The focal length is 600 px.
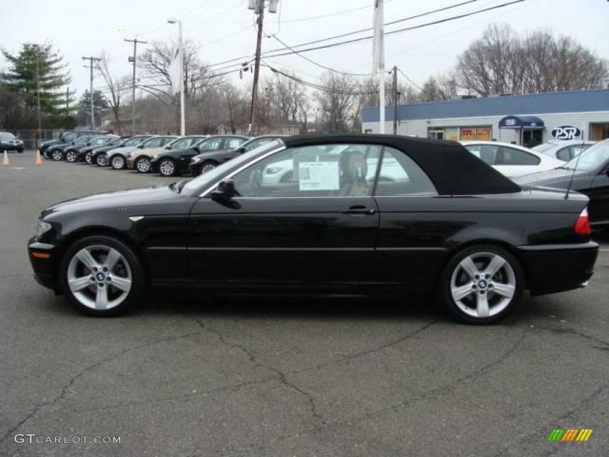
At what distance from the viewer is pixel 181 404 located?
343 cm

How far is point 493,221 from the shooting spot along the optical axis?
4.79 meters

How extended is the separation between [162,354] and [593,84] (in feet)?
252

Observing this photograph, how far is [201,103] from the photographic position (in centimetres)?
7412

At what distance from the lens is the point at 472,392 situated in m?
3.62

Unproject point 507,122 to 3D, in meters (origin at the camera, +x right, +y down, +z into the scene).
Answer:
(13.20, -6.86, 38.88)

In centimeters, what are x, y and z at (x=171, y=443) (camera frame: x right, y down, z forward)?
(-66, 108, 299)

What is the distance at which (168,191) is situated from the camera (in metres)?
5.29

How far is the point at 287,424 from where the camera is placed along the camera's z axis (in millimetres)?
3209

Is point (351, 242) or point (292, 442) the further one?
point (351, 242)

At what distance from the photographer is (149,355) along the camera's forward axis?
416 cm

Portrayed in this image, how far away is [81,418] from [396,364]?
2.01m

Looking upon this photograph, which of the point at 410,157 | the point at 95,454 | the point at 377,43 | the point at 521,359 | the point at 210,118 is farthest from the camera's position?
the point at 210,118

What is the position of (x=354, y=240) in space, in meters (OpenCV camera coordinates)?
(0.39, 0.09, 4.75)

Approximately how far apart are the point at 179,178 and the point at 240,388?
62.6ft

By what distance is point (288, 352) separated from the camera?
13.9ft

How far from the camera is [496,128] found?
1661 inches

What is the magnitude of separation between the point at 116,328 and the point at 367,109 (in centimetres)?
5023

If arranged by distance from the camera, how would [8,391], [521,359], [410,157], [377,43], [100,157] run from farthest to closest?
[100,157], [377,43], [410,157], [521,359], [8,391]

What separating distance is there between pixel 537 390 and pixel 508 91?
75.9 m

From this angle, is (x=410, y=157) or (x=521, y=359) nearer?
(x=521, y=359)

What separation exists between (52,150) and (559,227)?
3678cm
